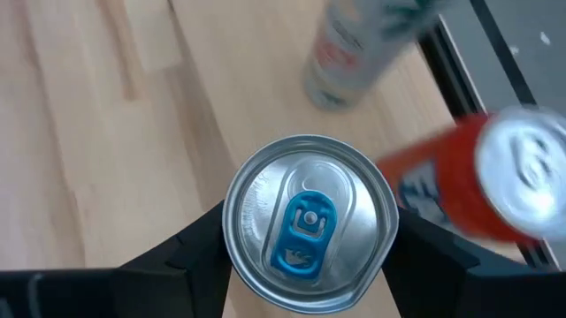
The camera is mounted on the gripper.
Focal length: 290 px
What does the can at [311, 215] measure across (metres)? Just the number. 0.051
